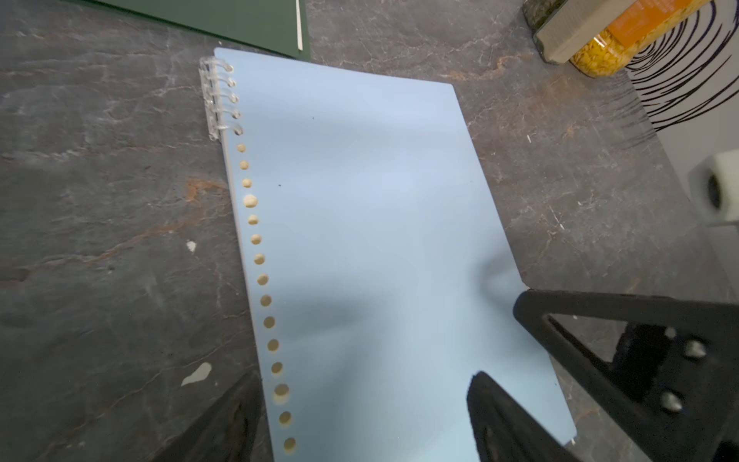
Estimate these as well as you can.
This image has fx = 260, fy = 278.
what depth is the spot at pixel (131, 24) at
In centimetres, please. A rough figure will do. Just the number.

14

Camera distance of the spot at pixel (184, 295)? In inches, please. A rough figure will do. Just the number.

5

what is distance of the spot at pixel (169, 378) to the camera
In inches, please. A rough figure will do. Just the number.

4

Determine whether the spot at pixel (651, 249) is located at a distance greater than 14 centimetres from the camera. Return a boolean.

True

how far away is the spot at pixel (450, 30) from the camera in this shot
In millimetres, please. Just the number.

266

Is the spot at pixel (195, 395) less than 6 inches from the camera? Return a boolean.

True

